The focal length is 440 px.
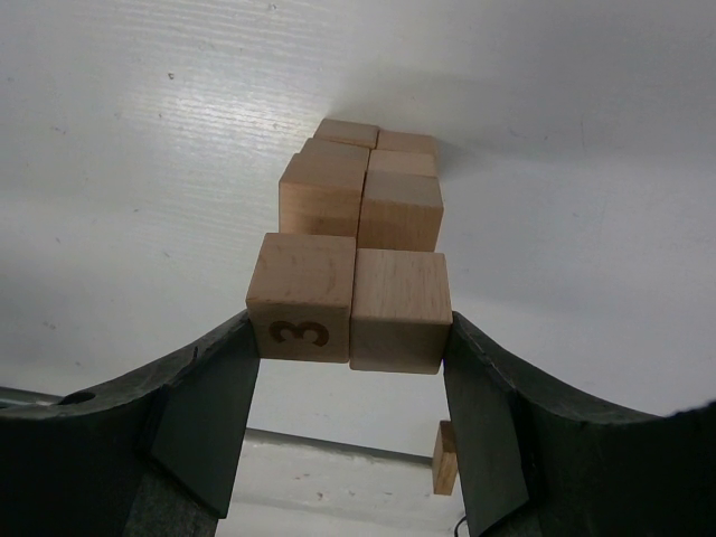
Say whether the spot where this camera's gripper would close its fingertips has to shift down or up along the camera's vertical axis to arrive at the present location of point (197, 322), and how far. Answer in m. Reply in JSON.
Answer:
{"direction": "down", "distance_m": 0.022}

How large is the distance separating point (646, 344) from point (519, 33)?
0.738 ft

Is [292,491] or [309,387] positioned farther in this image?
[292,491]

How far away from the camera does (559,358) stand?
312 mm

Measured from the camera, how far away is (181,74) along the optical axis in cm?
22.3

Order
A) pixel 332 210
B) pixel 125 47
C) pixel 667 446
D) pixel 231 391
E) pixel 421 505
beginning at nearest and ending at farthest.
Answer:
pixel 667 446 < pixel 231 391 < pixel 332 210 < pixel 125 47 < pixel 421 505

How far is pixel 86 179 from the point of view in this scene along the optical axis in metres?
0.258

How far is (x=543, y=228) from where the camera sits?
0.258 m

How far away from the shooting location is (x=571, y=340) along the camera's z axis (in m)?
0.303

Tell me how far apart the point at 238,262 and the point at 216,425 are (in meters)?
0.189

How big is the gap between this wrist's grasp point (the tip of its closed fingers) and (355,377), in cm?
19.8

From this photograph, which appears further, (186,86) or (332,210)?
(186,86)

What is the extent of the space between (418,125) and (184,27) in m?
0.125

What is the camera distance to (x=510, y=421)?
7.6 cm

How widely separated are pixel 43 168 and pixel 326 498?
362 millimetres

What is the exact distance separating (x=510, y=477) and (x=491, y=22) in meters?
0.198

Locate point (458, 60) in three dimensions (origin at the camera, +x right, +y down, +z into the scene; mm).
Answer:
(44, -99, 212)

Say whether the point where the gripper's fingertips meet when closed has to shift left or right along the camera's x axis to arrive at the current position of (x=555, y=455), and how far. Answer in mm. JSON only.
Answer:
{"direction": "right", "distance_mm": 30}

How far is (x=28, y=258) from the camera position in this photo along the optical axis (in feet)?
0.964

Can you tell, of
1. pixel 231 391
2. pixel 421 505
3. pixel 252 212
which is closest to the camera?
pixel 231 391

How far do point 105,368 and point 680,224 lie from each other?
16.35 inches

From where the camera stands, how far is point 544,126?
0.742 ft

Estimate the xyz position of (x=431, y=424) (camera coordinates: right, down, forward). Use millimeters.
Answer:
(53, 130, 361)

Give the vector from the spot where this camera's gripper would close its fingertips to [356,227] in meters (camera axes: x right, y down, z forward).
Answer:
(0.001, -0.033, 0.014)

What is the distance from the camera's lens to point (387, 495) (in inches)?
16.31

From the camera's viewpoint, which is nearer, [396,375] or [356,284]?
[356,284]

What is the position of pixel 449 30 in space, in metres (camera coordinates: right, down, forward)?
(0.039, -0.110, 0.205)
